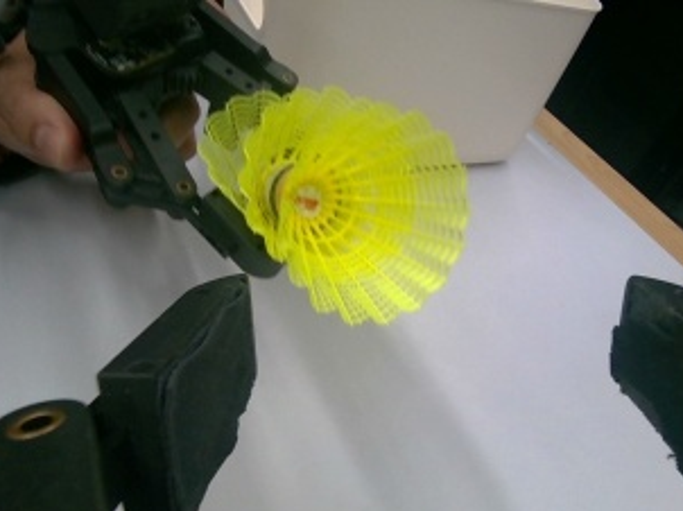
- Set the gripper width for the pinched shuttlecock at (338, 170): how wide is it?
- Maybe 3.0in.
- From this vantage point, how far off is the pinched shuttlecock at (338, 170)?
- Depth: 7.4in.
